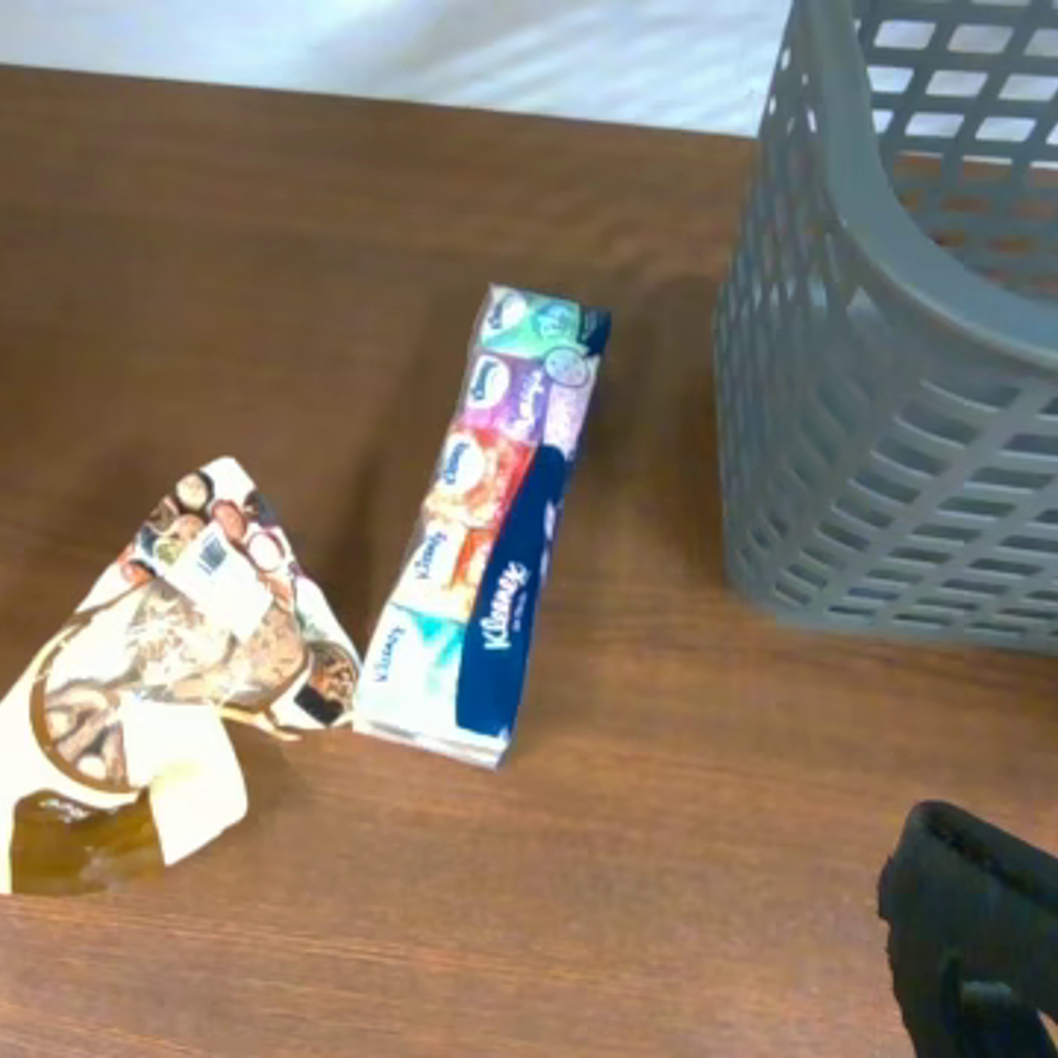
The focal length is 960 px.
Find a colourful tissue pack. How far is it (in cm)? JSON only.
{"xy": [448, 650], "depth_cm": 44.0}
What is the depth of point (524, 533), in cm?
47.1
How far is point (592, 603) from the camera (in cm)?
51.5
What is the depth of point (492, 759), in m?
0.45
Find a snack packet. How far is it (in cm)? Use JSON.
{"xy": [83, 792], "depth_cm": 42.3}
